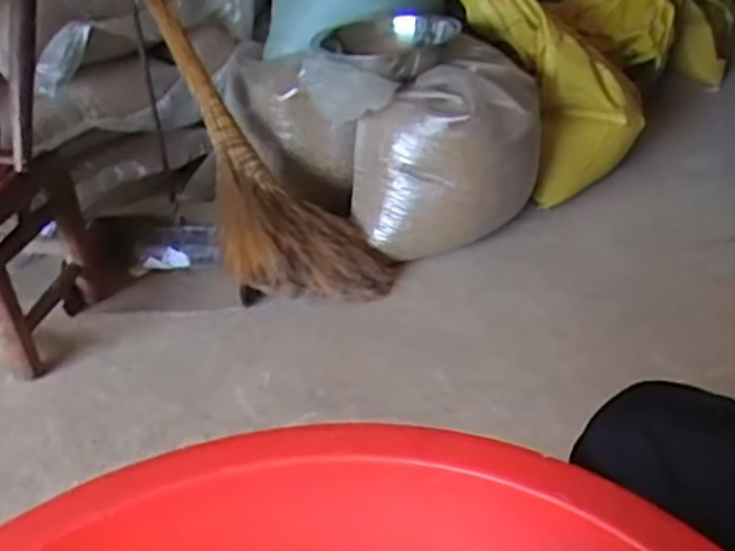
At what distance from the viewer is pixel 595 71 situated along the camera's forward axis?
1.790 meters

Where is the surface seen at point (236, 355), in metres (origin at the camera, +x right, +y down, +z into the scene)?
(-0.216, 0.133, 1.322)

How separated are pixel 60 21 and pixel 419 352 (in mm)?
927

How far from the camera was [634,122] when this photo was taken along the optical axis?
181.3cm

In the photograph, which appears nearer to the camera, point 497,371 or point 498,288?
point 497,371

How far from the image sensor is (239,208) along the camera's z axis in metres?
1.454

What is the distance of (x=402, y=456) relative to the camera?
0.466 metres

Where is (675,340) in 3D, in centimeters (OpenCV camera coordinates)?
(53.0, 11.3, 131.0)

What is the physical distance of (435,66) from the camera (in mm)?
1467

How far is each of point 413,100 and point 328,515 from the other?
1062 millimetres

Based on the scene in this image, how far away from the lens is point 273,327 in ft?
4.472

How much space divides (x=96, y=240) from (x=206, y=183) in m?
0.393

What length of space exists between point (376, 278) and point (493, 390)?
34.8cm

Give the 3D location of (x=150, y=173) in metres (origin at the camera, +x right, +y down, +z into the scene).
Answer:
(-0.463, -0.219, 1.715)

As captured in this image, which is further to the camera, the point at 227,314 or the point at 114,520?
the point at 227,314

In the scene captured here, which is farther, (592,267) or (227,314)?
(592,267)

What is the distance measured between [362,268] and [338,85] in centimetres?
33.3

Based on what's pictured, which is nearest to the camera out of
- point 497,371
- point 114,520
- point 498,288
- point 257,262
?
point 114,520

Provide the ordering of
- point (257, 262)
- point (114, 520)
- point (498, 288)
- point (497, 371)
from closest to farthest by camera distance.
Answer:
point (114, 520) < point (497, 371) < point (257, 262) < point (498, 288)

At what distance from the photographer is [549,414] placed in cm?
121.1

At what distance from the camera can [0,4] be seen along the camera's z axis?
4.611 feet

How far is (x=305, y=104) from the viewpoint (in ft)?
4.915

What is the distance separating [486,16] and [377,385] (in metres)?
0.904
